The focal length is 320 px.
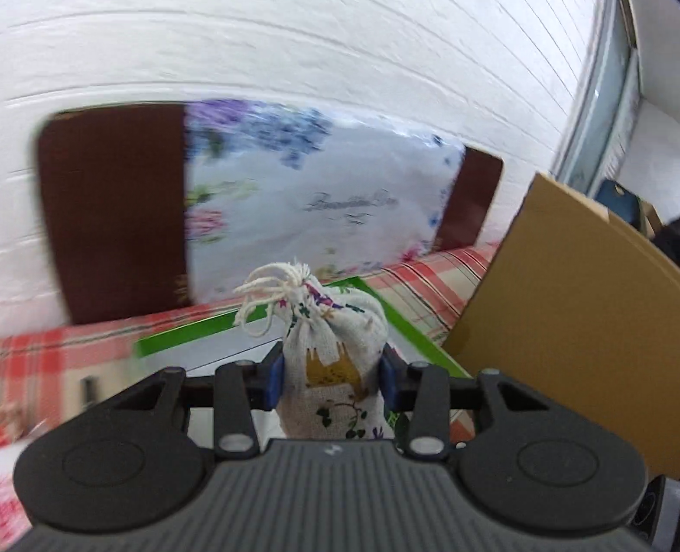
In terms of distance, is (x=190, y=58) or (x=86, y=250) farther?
(x=86, y=250)

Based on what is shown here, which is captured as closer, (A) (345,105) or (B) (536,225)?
(B) (536,225)

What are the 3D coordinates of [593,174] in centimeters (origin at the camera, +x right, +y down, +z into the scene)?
(116.1, -45.9, 109.0)

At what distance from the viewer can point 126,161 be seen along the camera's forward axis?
0.244m

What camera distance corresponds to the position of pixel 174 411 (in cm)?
7.0

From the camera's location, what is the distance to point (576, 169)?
0.988 metres

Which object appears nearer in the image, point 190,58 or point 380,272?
point 190,58

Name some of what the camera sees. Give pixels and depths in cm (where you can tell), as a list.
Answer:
- floral pillow (313, 199): 40.3 cm
- dark headboard (114, 212): 26.3 cm
- white drawstring pouch (335, 342)
- brown cardboard panel (569, 325): 23.4 cm
- plaid cloth (45, 364)
- knotted cord (274, 286)

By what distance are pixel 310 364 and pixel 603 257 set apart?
0.245 metres

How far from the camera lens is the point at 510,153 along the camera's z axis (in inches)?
26.87

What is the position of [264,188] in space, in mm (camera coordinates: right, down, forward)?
(-85, -99, 350)

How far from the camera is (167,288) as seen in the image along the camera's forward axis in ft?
1.140

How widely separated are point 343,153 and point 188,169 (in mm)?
192

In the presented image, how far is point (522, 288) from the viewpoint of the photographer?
284 millimetres

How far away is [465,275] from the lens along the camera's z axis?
617mm

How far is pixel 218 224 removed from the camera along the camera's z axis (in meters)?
0.340

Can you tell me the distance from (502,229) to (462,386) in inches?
35.63

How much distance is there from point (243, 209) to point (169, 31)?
0.217 meters
